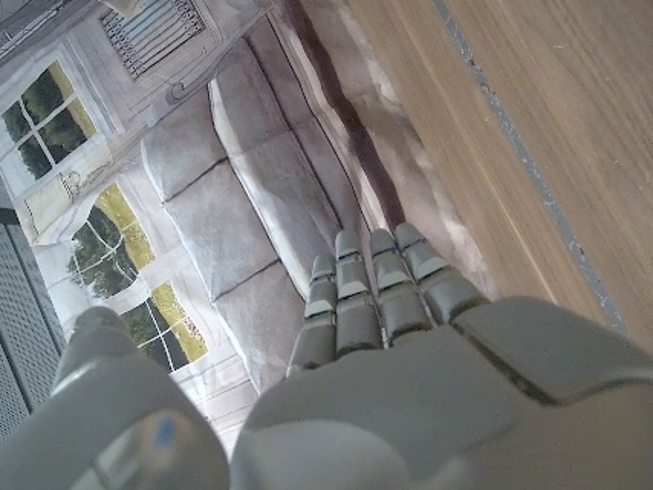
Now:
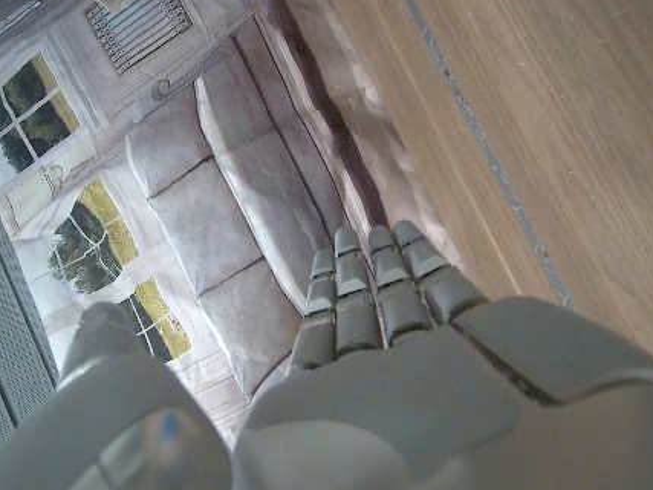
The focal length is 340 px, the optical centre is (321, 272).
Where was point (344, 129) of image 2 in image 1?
[360, 127]
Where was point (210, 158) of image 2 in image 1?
[224, 160]
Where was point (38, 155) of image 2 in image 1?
[57, 161]
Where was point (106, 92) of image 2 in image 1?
[121, 98]
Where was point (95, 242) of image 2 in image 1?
[112, 247]
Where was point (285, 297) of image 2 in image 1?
[301, 300]
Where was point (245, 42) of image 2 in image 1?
[258, 42]
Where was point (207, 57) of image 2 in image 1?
[220, 59]
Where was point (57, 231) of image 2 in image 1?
[75, 237]
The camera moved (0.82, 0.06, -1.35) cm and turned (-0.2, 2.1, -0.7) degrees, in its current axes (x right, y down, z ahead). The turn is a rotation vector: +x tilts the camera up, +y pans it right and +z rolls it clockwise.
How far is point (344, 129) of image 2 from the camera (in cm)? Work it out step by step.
Same point in image 1: (360, 127)
Lens distortion: small, but non-square pixels can throw off triangulation
Depth by eye ≈ 61.1 cm
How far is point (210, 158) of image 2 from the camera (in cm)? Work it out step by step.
Same point in image 1: (224, 160)
Lens distortion: small, but non-square pixels can throw off triangulation
Depth by eye ≈ 59.3 cm
